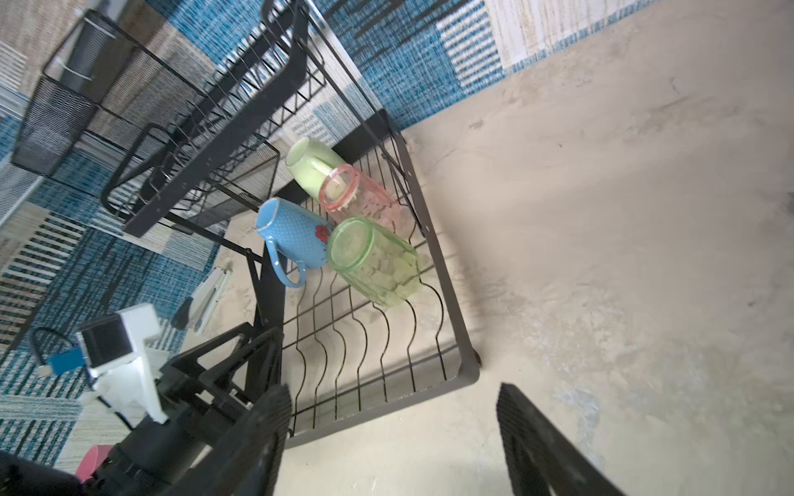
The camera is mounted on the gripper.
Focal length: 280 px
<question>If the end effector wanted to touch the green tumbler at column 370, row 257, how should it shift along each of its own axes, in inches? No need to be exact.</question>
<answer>1 inch to the left / 2 inches down / 8 inches forward</answer>
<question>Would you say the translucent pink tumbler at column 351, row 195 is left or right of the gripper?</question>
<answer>left</answer>
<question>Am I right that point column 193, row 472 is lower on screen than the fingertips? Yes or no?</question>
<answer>yes</answer>
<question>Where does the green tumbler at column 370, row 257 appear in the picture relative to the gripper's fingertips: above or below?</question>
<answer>above</answer>
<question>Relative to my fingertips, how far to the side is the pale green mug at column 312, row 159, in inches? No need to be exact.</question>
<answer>5 inches to the left</answer>
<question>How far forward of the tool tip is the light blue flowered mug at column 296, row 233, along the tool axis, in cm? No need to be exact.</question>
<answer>31 centimetres</answer>
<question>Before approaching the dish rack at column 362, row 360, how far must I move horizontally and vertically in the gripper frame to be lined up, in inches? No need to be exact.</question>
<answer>2 inches to the left / 8 inches down</answer>
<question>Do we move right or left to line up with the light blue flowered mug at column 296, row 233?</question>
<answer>left</answer>
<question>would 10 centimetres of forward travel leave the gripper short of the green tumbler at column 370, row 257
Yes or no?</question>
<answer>yes</answer>
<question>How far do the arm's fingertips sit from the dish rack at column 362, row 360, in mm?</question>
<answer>274 millimetres</answer>
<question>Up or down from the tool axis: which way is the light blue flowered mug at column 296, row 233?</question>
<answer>down</answer>
